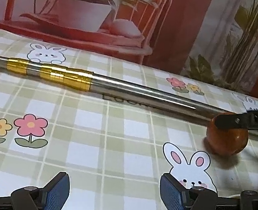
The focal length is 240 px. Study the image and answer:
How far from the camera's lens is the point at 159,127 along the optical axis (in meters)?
0.335

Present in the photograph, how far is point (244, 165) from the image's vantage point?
324 mm

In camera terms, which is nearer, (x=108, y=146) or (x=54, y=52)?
(x=108, y=146)

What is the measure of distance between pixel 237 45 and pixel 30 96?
0.622 m

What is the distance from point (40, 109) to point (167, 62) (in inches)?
19.01

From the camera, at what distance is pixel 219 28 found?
633mm

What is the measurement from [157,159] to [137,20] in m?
0.434

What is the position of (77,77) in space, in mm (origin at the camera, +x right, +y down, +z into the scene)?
(-74, -39, 334)

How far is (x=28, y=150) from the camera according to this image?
235 mm

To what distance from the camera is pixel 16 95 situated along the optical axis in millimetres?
297

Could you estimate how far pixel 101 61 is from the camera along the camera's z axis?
445mm

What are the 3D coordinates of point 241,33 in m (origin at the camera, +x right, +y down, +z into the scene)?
(0.346, -0.221, 0.642)

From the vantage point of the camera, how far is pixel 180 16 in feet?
1.988

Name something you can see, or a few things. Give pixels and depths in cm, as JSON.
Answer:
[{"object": "table", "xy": [86, 135], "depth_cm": 28.0}]

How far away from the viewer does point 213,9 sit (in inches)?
23.47

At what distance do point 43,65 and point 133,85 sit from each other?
0.454ft

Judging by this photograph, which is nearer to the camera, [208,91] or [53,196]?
[53,196]

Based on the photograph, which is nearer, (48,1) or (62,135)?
(62,135)
